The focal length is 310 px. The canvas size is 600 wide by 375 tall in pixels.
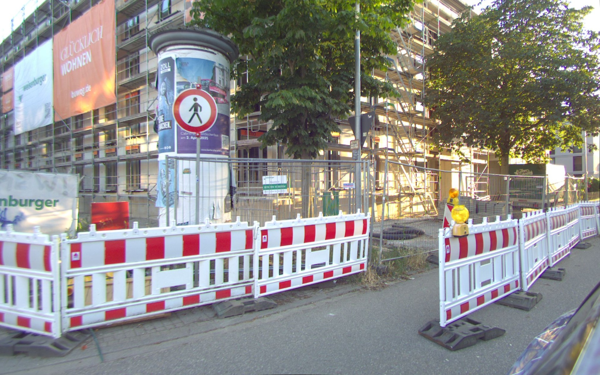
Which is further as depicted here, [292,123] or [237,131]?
[237,131]

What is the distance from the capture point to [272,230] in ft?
40.6

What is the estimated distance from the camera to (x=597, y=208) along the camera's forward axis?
9.83 metres

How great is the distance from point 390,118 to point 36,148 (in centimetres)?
2924

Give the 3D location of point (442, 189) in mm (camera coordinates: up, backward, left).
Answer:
(-371, -22132, -10448)

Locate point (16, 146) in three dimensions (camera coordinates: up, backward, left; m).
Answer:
(3.22, -27.52, 24.81)

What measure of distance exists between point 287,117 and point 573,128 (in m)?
16.0

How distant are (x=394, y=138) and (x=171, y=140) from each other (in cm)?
1429

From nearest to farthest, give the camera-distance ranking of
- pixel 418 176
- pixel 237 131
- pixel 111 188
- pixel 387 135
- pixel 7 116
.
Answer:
pixel 237 131
pixel 387 135
pixel 418 176
pixel 111 188
pixel 7 116

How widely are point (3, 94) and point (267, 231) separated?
36.6m

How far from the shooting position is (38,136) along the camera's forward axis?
24.2 m

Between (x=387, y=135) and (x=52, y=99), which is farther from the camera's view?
(x=52, y=99)

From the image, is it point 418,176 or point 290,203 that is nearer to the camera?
point 290,203

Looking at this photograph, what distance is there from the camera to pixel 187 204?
5.49m

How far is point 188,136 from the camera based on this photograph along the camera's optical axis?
569 cm

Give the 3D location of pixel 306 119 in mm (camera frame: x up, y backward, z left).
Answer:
(1496, -7538, -243)

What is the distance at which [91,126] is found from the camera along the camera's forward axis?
19235 millimetres

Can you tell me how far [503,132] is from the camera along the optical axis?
49.7ft

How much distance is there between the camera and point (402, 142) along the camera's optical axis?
51.3ft

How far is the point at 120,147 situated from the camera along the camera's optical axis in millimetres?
19481

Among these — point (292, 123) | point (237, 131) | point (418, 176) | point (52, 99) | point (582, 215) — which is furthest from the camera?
point (52, 99)

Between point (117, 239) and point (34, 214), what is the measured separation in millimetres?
1968

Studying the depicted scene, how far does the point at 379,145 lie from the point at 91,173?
63.8 ft
